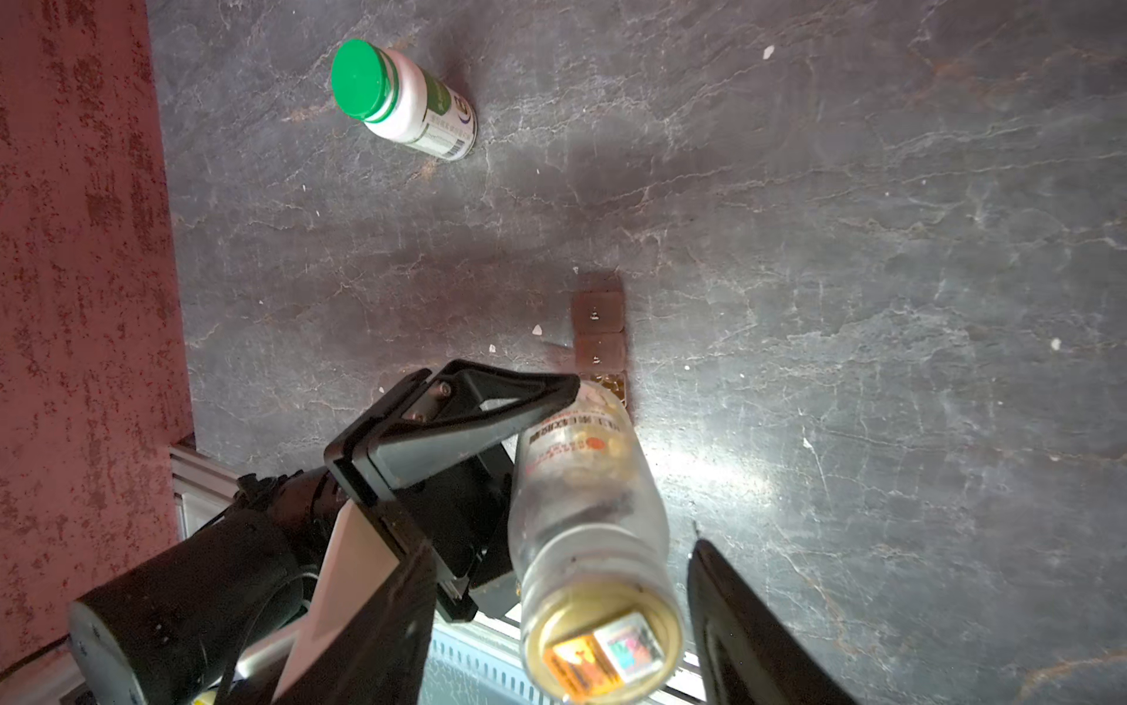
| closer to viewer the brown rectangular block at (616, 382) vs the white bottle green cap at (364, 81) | The white bottle green cap |
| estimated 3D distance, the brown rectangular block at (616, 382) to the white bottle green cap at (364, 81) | 0.25 metres |
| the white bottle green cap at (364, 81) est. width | 0.04 metres |
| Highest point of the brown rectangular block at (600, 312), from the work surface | 0.02 metres |
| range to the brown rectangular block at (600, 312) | 0.30 metres |
